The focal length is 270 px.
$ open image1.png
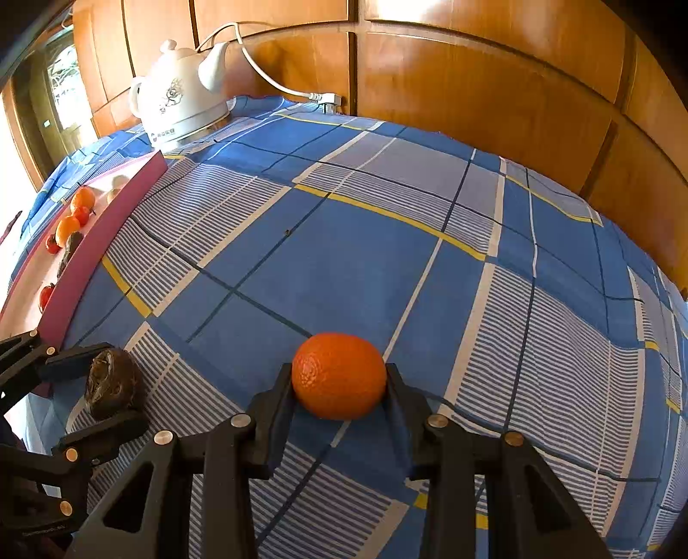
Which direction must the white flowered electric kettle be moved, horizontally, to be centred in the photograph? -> right
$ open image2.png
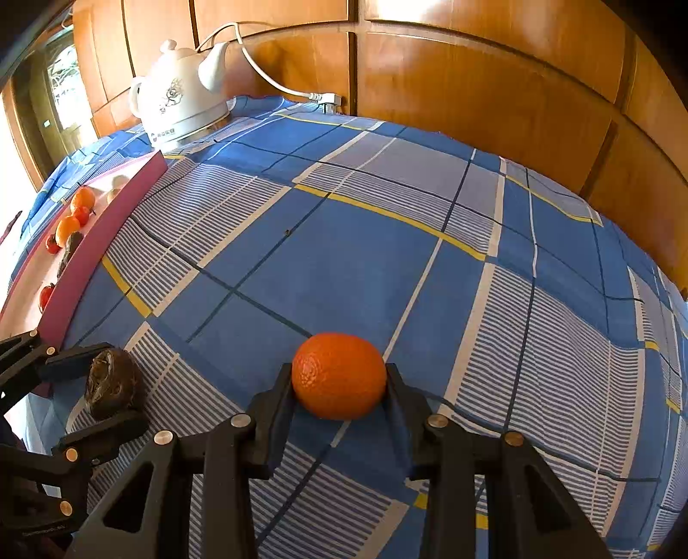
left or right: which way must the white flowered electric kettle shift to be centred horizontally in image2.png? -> right
